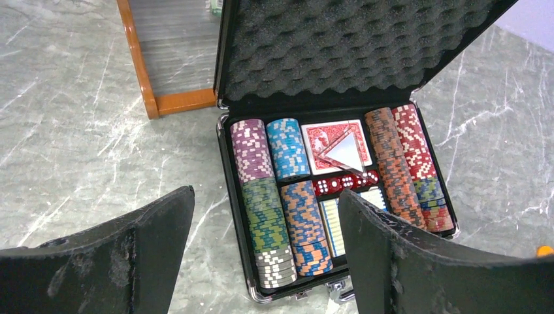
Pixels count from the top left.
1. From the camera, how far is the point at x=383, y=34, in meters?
0.30 meters
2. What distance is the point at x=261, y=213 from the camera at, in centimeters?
29 centimeters
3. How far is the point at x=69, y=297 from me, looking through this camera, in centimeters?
6 centimeters
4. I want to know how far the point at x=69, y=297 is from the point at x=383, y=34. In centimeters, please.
33 centimeters
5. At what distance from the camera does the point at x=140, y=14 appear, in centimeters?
35 centimeters
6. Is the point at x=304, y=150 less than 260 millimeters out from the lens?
no
